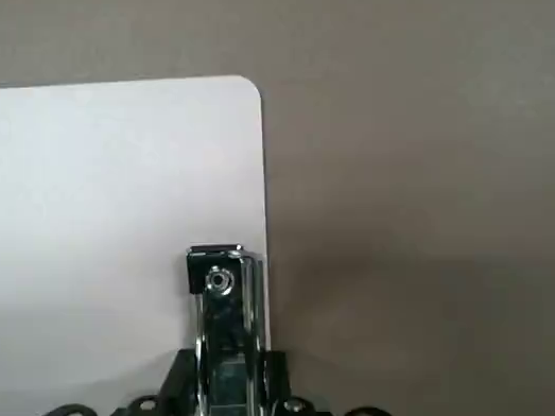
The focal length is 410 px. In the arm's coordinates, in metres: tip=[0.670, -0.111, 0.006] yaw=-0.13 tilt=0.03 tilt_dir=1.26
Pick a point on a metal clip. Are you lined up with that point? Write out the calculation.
Metal clip: at (227, 323)
Going straight down, the gripper lands at: (233, 372)
Offset right in the picture ≈ -0.001 m
Offset up in the picture ≈ 0.023 m
Picture right, in the arm's axes = (cos(yaw), sin(yaw)) = (cos(-0.13), sin(-0.13)) = (0.992, -0.130)
Picture up, in the arm's axes = (-sin(yaw), cos(yaw)) = (0.130, 0.992)
Move = offset right · picture right + offset up · picture up = -0.001 · (0.992, -0.130) + 0.023 · (0.130, 0.992) = (0.002, 0.023) m
Goal = tip + move = (0.670, -0.111) + (0.002, 0.023) = (0.672, -0.088) m
Distance to move = √(0.002² + 0.023²) = 0.023 m
Lined up (within 0.02 m)? 0.023 ≥ 0.02, so no
